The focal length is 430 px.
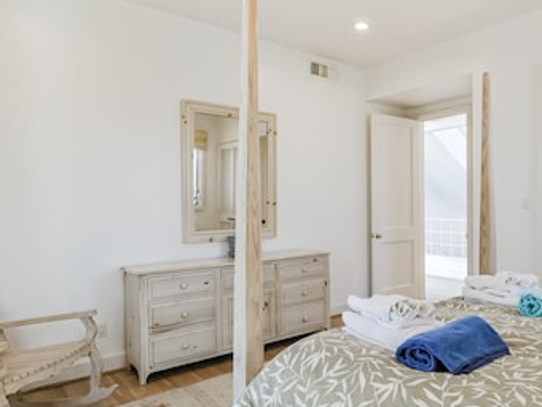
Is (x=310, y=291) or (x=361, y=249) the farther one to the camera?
(x=361, y=249)

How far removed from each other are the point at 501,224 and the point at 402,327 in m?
2.26

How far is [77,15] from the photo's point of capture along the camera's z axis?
3.20 metres

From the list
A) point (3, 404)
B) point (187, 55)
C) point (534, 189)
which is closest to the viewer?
point (3, 404)

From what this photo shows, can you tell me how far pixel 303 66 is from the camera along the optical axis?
412 cm

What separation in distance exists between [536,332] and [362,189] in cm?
314

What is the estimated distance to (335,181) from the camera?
14.2 feet

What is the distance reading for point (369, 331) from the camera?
4.79ft

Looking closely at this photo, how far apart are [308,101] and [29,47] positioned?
2.16m

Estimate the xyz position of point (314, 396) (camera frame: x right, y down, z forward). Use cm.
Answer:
(13, 55, 124)

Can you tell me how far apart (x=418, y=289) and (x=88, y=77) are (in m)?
3.68

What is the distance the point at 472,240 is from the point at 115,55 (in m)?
3.15

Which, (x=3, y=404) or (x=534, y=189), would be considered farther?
(x=534, y=189)

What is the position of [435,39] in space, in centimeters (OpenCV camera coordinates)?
(146, -145, 359)

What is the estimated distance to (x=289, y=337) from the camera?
12.2ft

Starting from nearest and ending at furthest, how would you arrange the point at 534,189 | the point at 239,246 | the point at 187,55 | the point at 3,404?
the point at 239,246
the point at 3,404
the point at 534,189
the point at 187,55

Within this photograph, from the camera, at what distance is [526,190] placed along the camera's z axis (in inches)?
118

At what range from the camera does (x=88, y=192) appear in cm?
325

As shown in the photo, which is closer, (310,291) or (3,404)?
(3,404)

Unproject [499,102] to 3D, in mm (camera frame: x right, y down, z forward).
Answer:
(1839, -809, 3190)

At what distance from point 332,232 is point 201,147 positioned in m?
1.53

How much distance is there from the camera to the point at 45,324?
313 centimetres

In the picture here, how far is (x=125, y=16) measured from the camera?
3346 millimetres
